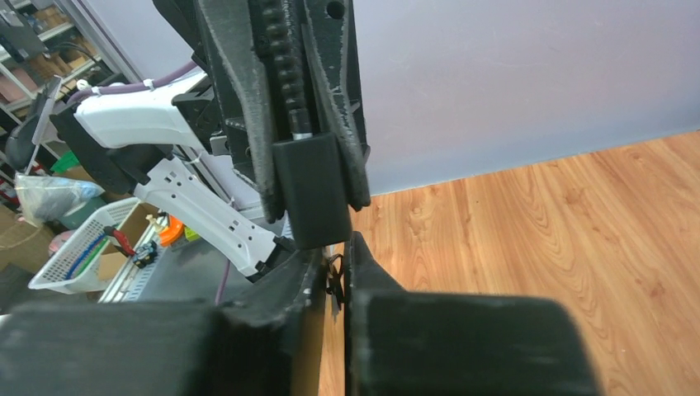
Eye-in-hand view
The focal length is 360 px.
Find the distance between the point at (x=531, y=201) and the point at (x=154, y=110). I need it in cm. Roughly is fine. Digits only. 59
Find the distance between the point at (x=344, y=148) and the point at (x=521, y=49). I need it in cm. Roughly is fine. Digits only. 62
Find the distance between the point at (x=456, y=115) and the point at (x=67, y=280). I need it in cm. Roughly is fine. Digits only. 117
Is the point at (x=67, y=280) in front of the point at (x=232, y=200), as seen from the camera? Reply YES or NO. NO
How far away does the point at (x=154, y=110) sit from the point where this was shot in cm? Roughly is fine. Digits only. 33
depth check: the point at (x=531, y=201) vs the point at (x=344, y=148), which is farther point at (x=531, y=201)
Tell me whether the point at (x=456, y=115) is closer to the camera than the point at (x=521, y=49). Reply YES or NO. NO
